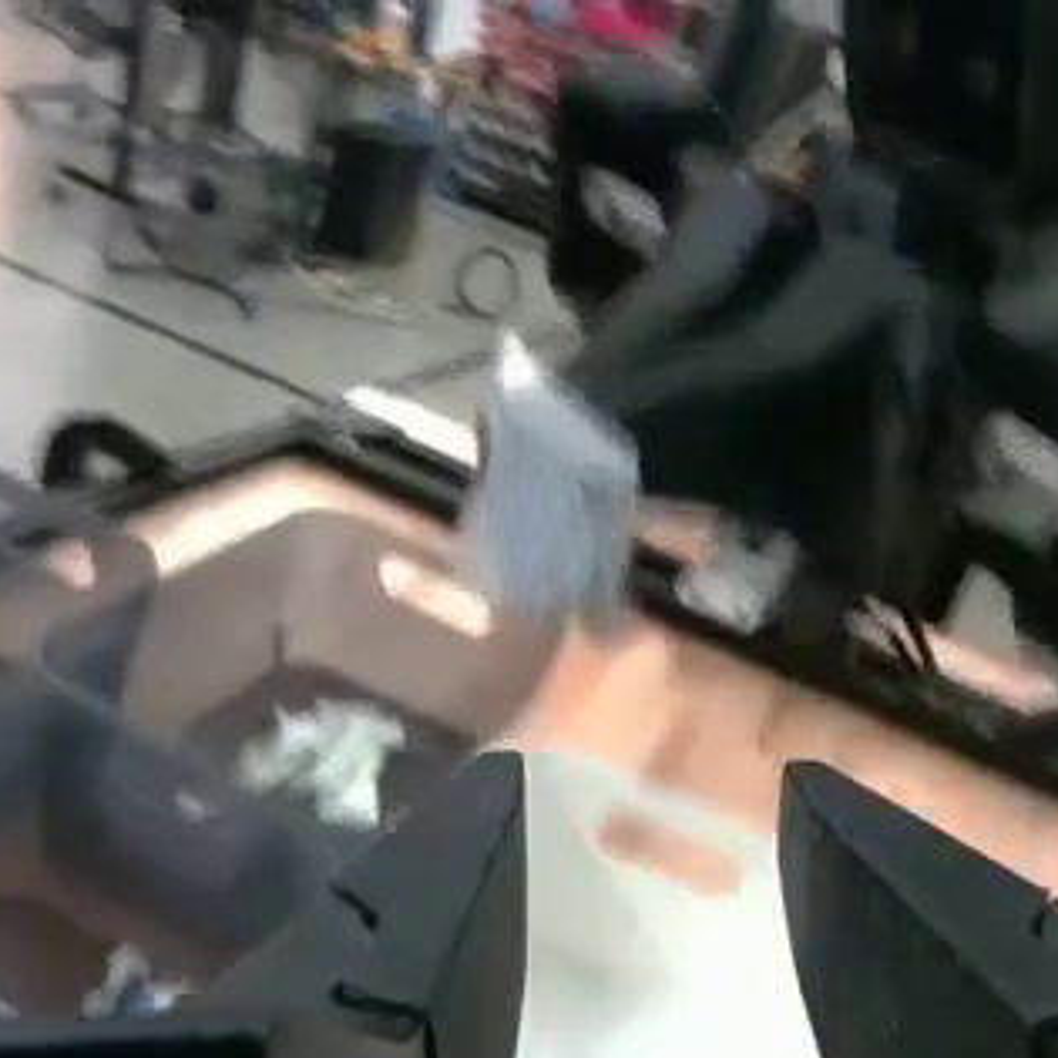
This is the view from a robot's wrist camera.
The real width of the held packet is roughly one inch.
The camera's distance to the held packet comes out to seven inches.
